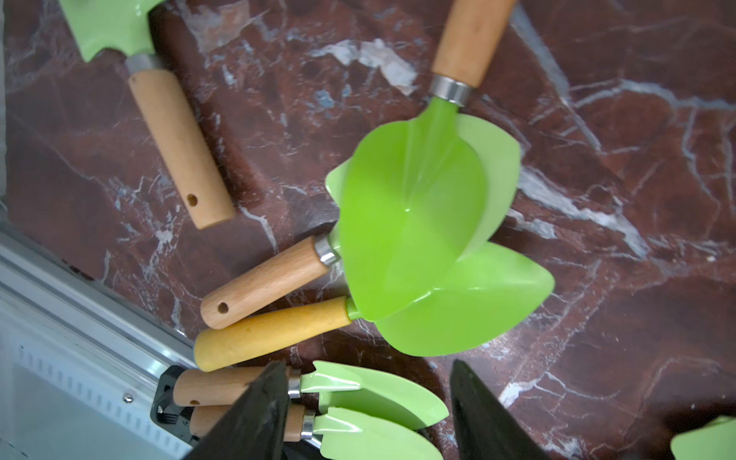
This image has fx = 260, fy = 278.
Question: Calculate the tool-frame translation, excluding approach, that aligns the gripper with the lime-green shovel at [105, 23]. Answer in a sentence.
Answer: In the end effector's frame, pointing the fingers straight at the lime-green shovel at [105, 23] calls for a shift of 0.13 meters left and 0.12 meters up.

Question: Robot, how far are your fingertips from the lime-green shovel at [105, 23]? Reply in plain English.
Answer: Straight-line range from the fingertips to the lime-green shovel at [105, 23]: 0.20 meters.

